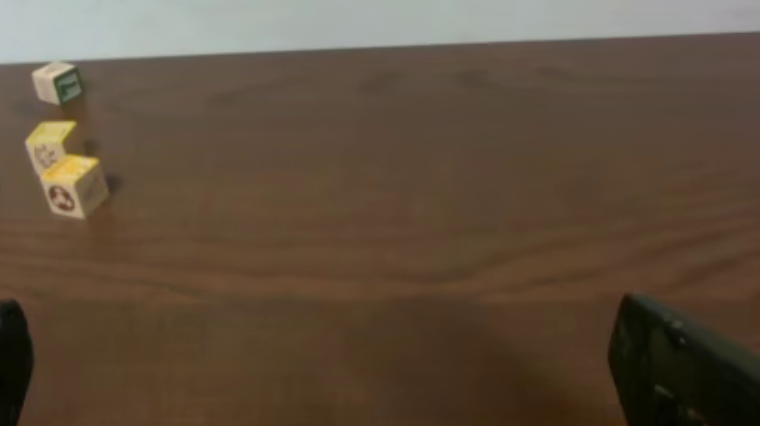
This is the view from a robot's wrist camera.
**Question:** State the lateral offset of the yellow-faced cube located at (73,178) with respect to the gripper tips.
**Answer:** Should be 6.2 inches to the left.

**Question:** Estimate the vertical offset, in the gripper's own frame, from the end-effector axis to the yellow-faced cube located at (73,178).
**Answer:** It's 4.7 inches down in the gripper's frame.

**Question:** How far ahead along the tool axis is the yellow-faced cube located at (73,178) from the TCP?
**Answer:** 10.6 inches forward.

